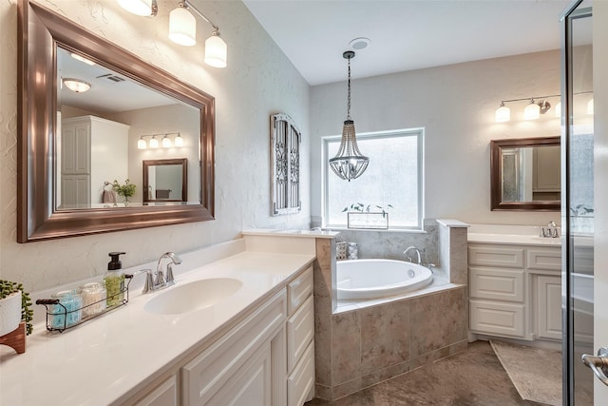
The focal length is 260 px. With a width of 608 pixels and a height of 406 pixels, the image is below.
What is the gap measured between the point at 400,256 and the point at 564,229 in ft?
7.03

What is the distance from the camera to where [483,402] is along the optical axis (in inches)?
66.5

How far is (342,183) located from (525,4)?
2212 millimetres

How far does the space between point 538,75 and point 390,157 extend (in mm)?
1577

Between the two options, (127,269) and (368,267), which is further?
(368,267)

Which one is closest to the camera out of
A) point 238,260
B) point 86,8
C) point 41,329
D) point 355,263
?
point 41,329

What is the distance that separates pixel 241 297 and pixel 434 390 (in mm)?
1645

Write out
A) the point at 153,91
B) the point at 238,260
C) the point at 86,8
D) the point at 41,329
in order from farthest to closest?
the point at 238,260, the point at 153,91, the point at 86,8, the point at 41,329

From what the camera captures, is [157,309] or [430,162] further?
[430,162]

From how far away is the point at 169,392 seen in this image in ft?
2.12

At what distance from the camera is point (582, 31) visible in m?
0.84

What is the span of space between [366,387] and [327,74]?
3044 millimetres

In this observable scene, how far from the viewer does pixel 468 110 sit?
2.84 m

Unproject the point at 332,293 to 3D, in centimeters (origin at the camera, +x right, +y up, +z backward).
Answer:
(18, -58, -169)

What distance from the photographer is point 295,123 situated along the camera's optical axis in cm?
294

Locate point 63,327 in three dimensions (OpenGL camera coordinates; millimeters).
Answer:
(-691, -357, -759)

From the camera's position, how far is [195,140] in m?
1.47

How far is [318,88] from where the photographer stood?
11.1ft

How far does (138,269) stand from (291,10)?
2.06 metres

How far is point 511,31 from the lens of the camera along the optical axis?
233cm

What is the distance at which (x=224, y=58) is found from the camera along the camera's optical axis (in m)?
1.42

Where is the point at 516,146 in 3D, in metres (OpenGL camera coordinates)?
(2.16, 0.57, -2.69)

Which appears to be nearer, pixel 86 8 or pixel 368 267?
pixel 86 8
